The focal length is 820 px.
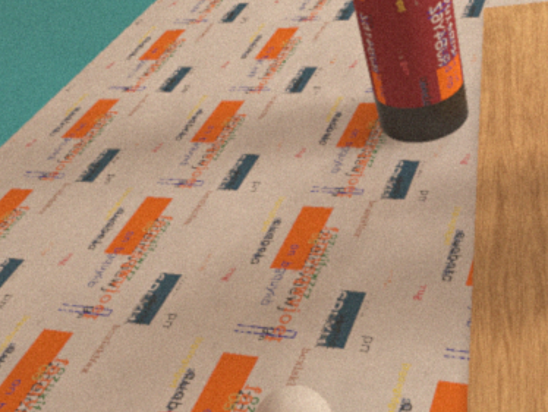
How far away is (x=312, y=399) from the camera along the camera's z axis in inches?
20.11

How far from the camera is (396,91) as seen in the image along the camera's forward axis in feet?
2.389

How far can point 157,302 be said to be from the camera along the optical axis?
68.4 cm

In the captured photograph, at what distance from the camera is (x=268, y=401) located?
51.4cm

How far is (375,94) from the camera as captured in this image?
757 millimetres

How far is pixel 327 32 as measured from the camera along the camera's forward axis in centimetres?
97.6

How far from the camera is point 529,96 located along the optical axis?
2.516 feet

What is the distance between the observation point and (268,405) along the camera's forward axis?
0.511 meters
